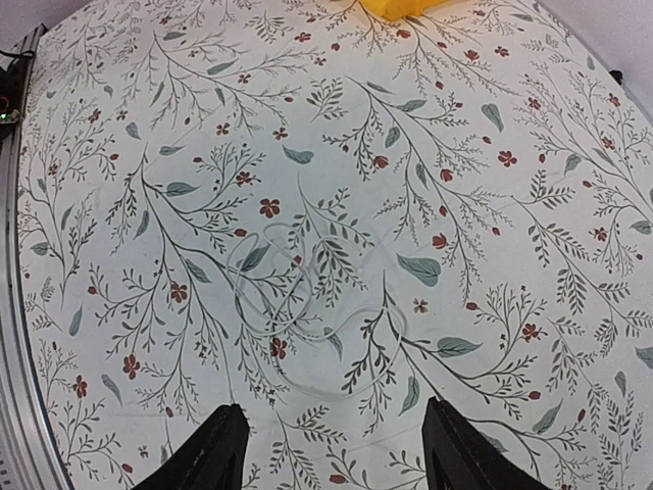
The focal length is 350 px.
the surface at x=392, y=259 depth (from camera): 24.4 centimeters
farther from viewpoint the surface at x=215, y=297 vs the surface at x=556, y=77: the surface at x=556, y=77
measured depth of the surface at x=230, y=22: 34.2 centimeters
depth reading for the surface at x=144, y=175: 28.4 centimeters
